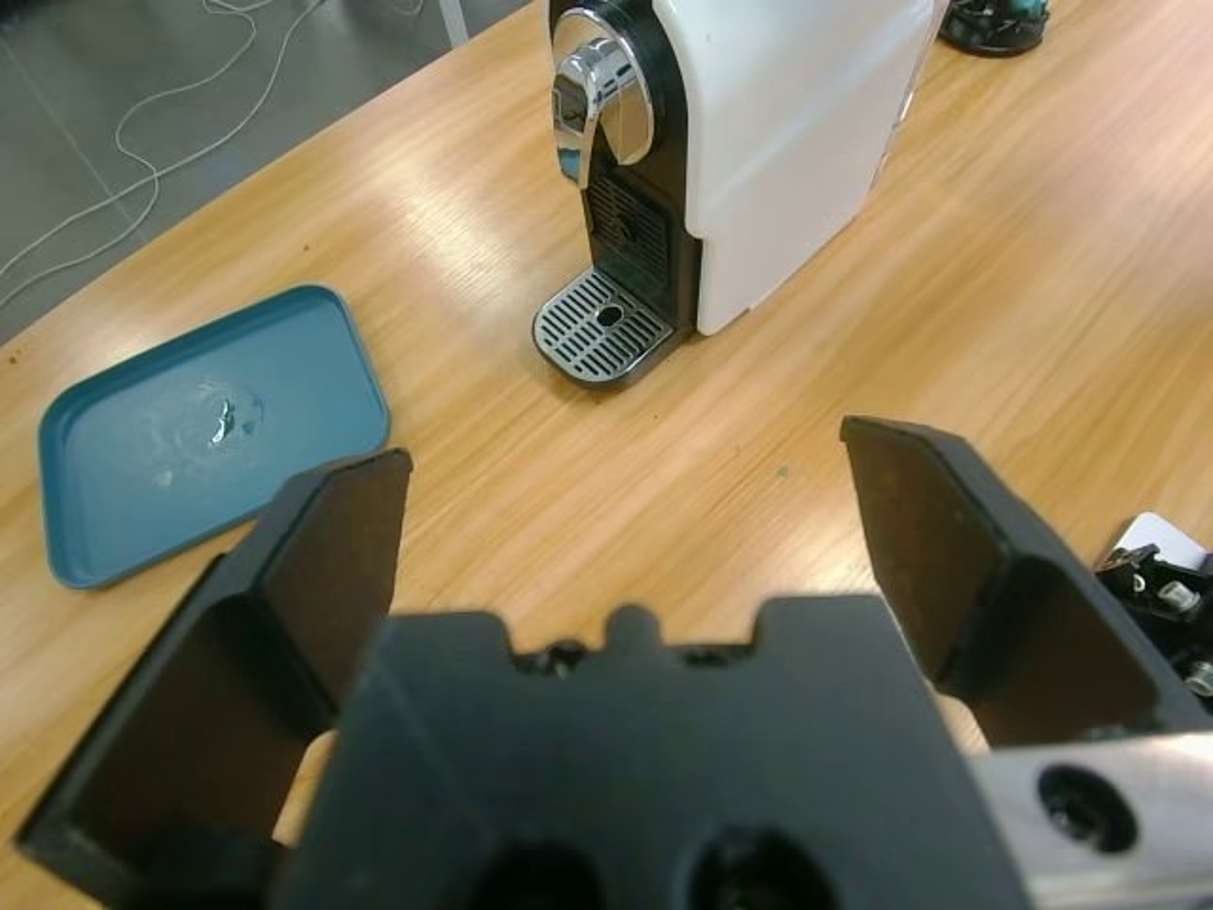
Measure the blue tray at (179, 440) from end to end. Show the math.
Actual size ≈ 24.4 cm
Opposite edges: (43, 505), (365, 358)
Size in pixels = √((365 − 43)² + (505 − 358)²) = 354 px
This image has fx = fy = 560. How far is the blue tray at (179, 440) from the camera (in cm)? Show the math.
Distance from the camera = focal length × actual size / size in pixels = 560 × 24.4 / 354 = 38.6 cm
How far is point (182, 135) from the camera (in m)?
1.695
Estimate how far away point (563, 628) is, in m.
0.339
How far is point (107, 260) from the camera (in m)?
1.521
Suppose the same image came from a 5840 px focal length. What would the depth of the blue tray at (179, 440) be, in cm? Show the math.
Distance from the camera = focal length × actual size / size in pixels = 5840 × 24.4 / 354 = 402.5 cm
